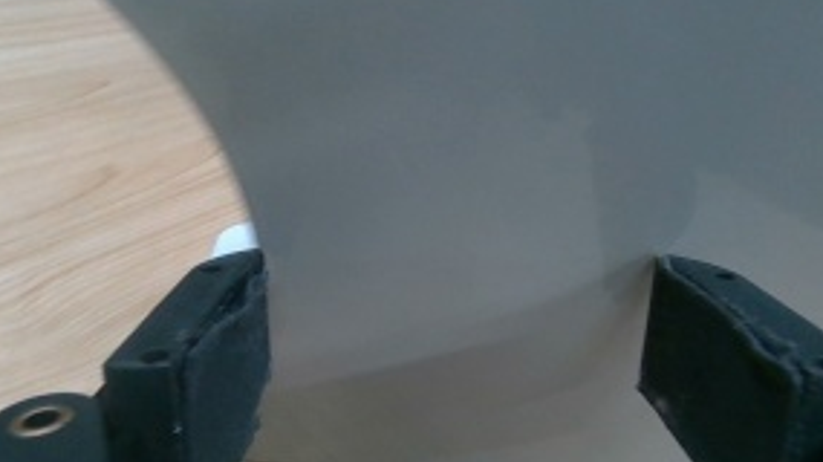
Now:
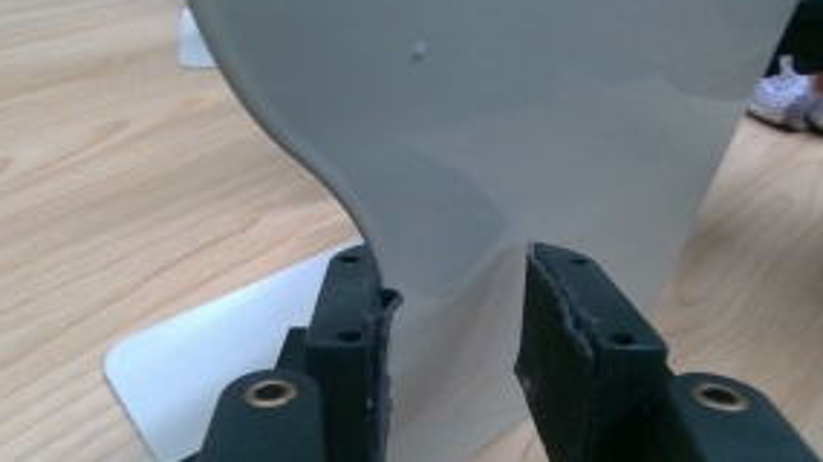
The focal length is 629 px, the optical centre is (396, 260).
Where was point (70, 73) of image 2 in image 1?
hidden
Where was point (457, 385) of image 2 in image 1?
hidden
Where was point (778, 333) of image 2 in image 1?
out of view
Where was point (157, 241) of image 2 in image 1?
hidden
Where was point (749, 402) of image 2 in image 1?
on the gripper
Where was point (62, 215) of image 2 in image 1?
hidden
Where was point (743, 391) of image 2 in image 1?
on the gripper
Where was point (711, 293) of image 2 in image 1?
out of view
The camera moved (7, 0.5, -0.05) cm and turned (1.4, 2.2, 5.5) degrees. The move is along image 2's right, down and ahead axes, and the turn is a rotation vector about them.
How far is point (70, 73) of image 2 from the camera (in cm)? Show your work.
In image 1: hidden, so can't triangulate
Depth by eye ≈ 30.3 cm
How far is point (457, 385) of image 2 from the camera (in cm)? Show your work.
In image 1: hidden, so can't triangulate
Depth by eye ≈ 12.7 cm
